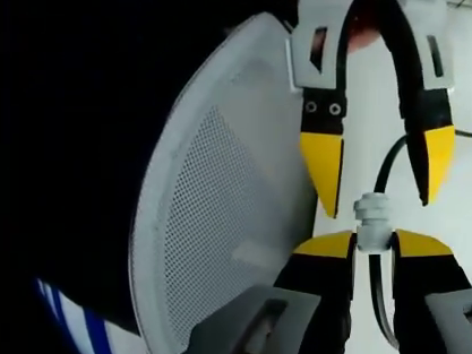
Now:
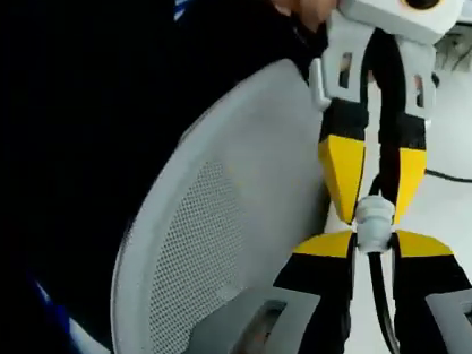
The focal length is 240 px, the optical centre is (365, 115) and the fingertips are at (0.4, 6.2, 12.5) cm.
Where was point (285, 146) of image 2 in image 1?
[279, 106]
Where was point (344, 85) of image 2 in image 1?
[318, 68]
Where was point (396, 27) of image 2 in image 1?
out of view
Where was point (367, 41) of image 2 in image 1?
[347, 8]
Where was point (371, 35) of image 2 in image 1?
[353, 0]
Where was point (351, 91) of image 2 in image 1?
[325, 75]
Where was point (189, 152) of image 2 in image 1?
[181, 122]
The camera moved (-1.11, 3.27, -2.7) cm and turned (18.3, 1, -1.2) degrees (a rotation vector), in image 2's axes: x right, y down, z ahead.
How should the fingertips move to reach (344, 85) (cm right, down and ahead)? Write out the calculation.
Match in image 1: (318, 68)
Lens distortion: small
With the camera's turn undone = (318, 68) rotated by (-18.3, -1, 1.2) degrees = (314, 144)
Disparity in y = 144 - 85 = 59 px
Pixels from centre = 144 - 115 = 29 px
Depth = (focal length * move down - pixels from centre * move ahead) / disparity = (240 * 3.27 - 29 * (-2.7)) / 59 = (784.8 - (-78.3)) / 59 = 863.1 / 59 = 14.6 cm
Right of the camera = (x - centre x) * depth / focal length = (344 - 365) * 14.6 / 240 = -1.3 cm
Down from the camera = (y - centre y) * depth / focal length = (85 - 115) * 14.6 / 240 = -1.8 cm
Offset = (right, down, depth) - fingertips = (-1.3, -1.8, 14.6) - (0.4, 6.2, 12.5) = (-1.7, -8.0, 2.1) cm
Would closing now pinch that exact spot? no
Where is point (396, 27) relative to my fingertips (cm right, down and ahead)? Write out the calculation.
Match in image 1: out of view, so can't triangulate
Depth ≈ 14.3 cm
Right of the camera ≈ 2.0 cm
Down from the camera ≈ -5.6 cm
Offset = (right, down, depth) - fingertips = (2.0, -5.6, 14.3) - (0.4, 6.2, 12.5) = (1.6, -11.8, 1.8) cm
Would closing now pinch that exact spot? no
